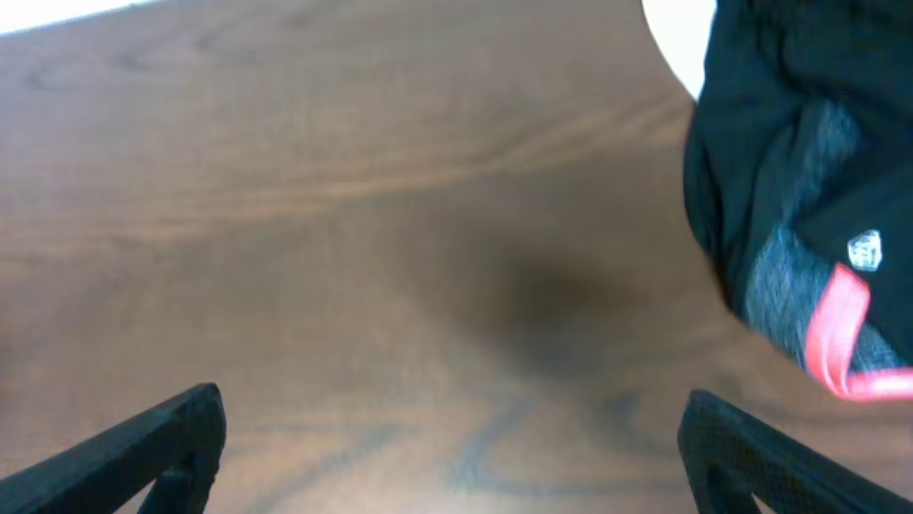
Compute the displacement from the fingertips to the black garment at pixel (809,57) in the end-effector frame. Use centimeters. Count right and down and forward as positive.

[26.0, -6.3, 29.6]

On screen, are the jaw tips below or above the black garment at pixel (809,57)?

below

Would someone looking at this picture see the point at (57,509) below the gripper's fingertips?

yes

